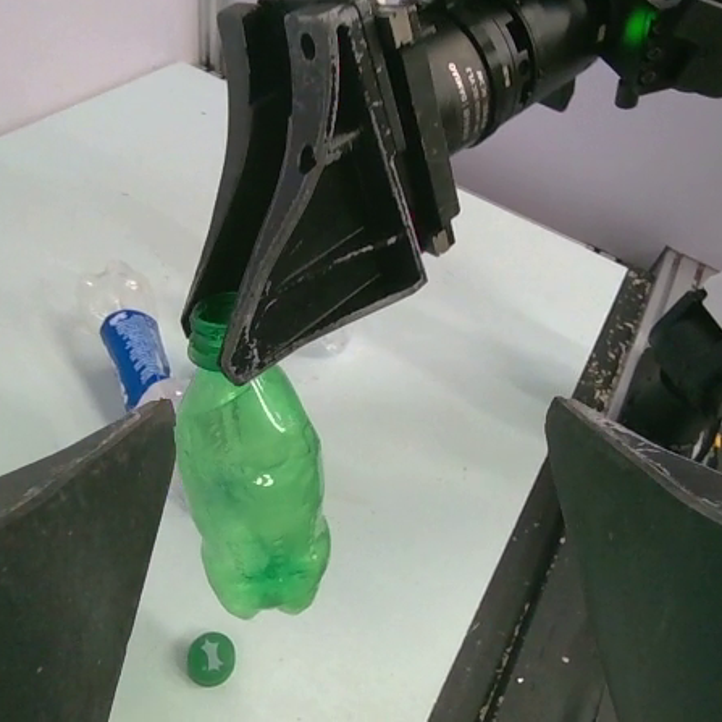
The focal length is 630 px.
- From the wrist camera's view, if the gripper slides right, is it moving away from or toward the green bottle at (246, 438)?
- Away from.
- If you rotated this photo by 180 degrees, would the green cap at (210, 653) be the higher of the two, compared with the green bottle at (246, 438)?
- Yes.
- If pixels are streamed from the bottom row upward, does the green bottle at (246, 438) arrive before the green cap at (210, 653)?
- No.
